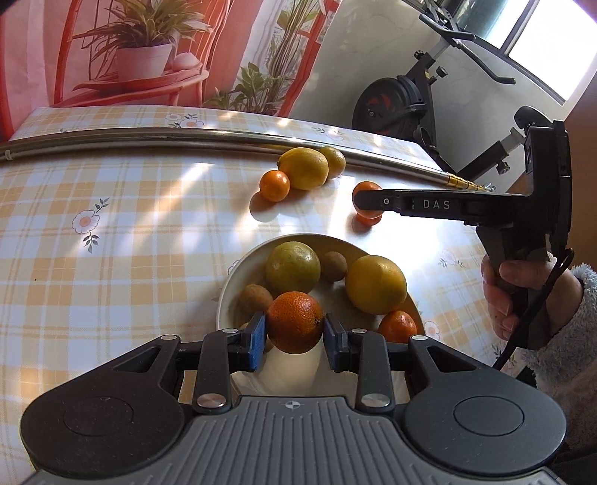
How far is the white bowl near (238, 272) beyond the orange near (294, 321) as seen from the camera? About 3.3 in.
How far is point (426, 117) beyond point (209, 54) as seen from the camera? About 18.4 in.
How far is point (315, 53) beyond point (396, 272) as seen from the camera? About 25.1 in.
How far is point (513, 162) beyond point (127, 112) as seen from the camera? About 20.8 in.
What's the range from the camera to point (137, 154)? About 11.9 in.
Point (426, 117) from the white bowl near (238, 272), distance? About 48.1 in.
